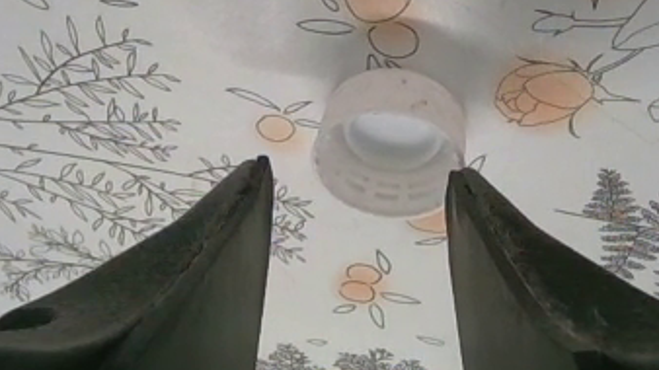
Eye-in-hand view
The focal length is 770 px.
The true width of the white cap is three centimetres.
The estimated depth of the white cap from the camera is sixteen centimetres.
